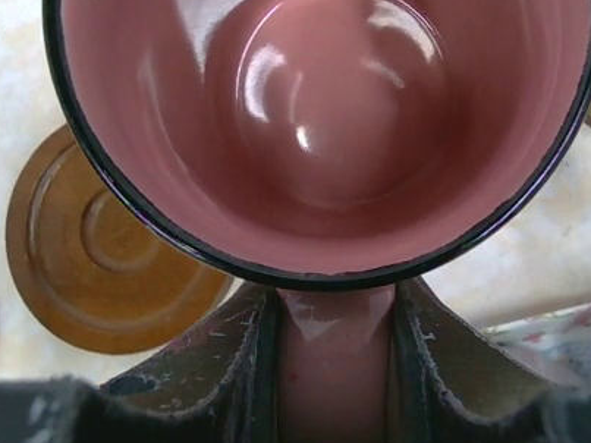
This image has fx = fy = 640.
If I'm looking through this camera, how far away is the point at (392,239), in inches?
4.1
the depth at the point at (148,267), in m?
0.289
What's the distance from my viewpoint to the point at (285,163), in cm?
13.6
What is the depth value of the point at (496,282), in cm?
26.1
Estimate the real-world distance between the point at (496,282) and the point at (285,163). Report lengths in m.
0.156
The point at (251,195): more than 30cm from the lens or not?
nope
